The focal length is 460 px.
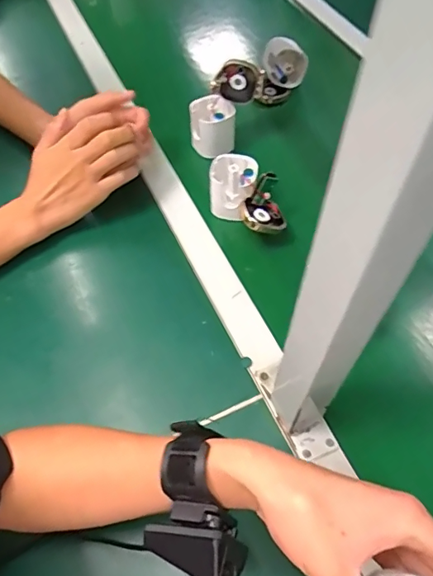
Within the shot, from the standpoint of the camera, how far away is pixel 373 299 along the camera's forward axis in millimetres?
257

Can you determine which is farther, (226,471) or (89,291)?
(89,291)

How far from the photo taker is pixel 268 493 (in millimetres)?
271

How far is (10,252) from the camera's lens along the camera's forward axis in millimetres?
544

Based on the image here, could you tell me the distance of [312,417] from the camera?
446mm

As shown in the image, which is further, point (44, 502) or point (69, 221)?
point (69, 221)

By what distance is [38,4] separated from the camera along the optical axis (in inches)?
34.38

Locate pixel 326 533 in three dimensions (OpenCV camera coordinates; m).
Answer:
(0.061, 0.135, 0.254)

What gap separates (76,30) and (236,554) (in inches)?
33.07

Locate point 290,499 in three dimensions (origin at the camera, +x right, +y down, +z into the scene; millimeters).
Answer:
(43, 122, 266)

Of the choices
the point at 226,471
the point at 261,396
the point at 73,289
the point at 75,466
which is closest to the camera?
the point at 226,471

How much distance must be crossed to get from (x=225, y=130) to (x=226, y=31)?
5.500 ft

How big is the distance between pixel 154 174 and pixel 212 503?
0.449 metres

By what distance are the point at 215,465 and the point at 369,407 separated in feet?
2.216

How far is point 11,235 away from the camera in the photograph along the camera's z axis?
1.741 ft

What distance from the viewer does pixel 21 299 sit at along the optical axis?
1.790 feet

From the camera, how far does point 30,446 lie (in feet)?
1.143

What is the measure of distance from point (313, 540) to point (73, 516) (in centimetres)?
18.4

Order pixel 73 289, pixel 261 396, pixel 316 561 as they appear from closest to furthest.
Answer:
pixel 316 561, pixel 261 396, pixel 73 289

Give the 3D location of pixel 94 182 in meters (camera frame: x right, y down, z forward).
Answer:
(-0.146, -0.126, 0.553)

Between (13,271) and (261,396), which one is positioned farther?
(13,271)

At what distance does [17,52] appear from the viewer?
2.838ft
